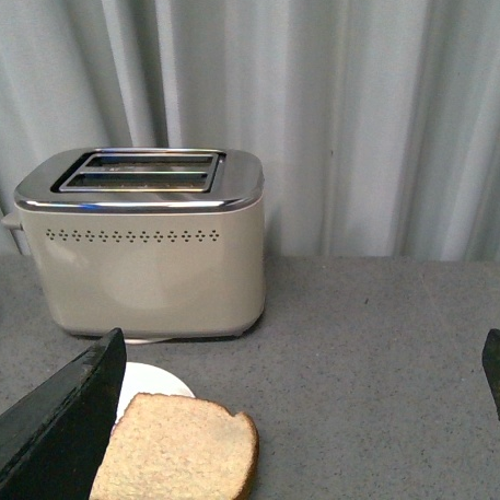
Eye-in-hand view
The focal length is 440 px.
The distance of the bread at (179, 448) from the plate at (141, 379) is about 10.2 cm.
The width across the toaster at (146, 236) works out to 23.7 cm.
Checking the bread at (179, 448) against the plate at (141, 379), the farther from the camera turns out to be the plate.
